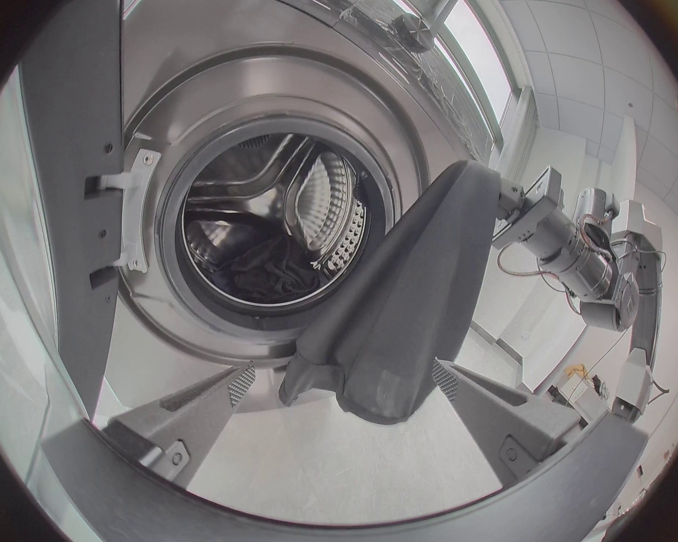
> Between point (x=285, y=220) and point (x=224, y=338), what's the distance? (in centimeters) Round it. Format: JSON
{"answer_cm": 33}
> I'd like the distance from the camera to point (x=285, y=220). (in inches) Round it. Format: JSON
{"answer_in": 19}
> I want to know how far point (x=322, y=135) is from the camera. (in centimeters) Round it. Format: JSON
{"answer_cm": 17}
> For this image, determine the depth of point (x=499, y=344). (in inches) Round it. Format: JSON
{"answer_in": 72}
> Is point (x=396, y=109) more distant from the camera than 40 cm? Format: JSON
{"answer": false}
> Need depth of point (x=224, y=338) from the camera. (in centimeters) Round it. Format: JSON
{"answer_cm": 25}
